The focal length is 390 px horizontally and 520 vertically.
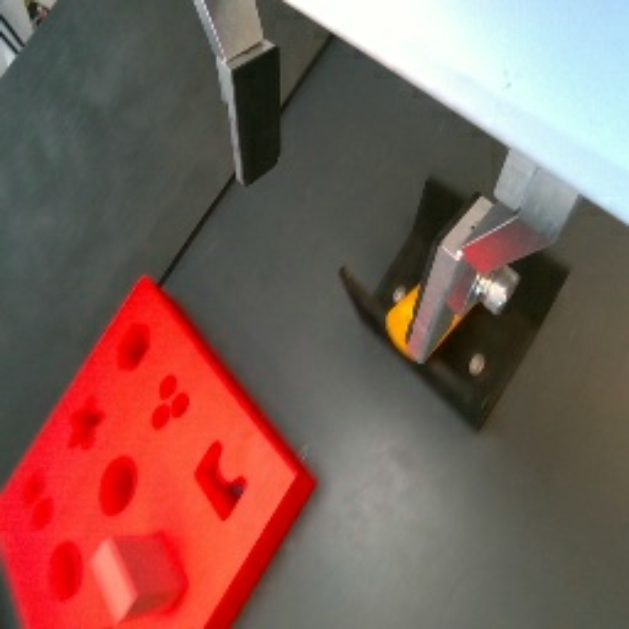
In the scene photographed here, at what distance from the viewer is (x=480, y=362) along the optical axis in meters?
0.292

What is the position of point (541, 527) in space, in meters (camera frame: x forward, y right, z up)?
(0.262, 0.161, -0.108)

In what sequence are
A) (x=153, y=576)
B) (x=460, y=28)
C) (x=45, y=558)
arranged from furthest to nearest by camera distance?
1. (x=45, y=558)
2. (x=153, y=576)
3. (x=460, y=28)

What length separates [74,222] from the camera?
406mm

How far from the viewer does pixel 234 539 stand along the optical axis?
0.283m

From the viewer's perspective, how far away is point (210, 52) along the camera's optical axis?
0.417 m

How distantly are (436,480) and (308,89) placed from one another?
13.70 inches

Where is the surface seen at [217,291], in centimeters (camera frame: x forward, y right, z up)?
(41.5, -9.7, 2.1)

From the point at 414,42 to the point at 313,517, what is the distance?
0.293 metres

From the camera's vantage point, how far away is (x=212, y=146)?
43.3cm

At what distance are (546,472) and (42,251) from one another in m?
0.486

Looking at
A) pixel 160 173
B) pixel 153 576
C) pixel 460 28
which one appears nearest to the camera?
pixel 460 28

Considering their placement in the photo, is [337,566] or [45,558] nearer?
[337,566]

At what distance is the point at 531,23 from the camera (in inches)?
2.40

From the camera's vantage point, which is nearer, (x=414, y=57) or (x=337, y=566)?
(x=414, y=57)

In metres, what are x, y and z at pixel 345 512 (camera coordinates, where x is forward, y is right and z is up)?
(0.310, 0.031, -0.118)

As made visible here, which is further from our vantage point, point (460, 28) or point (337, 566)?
point (337, 566)

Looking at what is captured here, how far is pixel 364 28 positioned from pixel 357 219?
0.990ft

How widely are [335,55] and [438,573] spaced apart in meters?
0.415

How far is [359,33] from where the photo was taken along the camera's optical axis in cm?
8.3

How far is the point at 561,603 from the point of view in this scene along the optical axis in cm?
24.8

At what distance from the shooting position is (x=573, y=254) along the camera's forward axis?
303mm

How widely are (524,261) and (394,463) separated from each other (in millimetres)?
152
